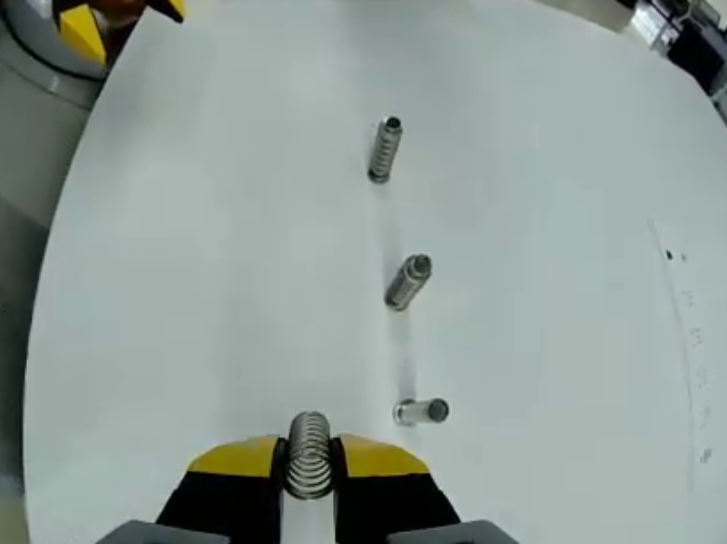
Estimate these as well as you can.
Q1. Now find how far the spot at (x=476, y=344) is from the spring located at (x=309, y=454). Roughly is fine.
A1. Approx. 16 centimeters.

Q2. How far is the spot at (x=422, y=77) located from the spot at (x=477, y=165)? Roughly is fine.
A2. Approx. 12 centimeters.

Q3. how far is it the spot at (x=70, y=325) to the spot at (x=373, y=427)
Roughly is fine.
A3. Approx. 22 centimeters.

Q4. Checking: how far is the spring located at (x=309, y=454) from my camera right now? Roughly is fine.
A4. Approx. 11 centimeters.

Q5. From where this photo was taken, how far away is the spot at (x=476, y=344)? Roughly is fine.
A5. Approx. 24 centimeters.

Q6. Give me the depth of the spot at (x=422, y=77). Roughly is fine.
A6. Approx. 34 centimeters.

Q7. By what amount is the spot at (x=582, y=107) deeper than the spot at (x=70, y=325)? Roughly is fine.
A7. Approx. 17 centimeters.

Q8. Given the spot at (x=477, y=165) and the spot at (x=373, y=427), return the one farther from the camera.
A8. The spot at (x=477, y=165).

